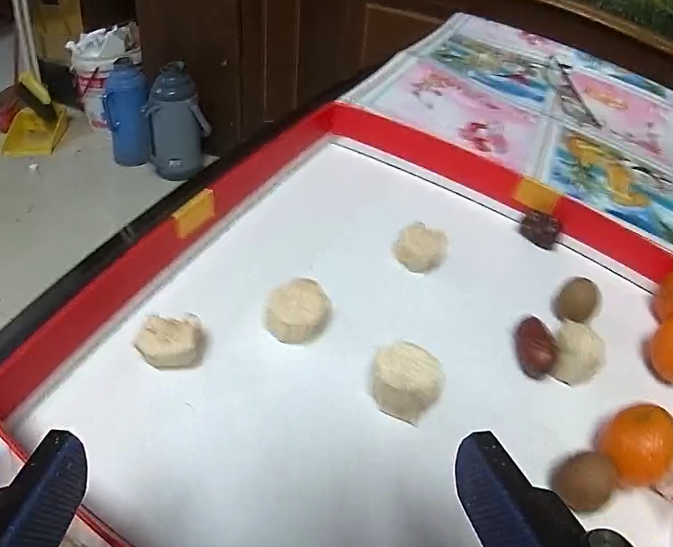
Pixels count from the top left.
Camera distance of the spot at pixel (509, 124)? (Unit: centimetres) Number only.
38.8
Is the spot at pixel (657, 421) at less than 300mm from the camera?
Yes
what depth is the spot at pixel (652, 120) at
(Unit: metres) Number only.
0.449
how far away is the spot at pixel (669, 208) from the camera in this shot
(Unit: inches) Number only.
13.2
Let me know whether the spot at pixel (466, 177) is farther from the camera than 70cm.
No
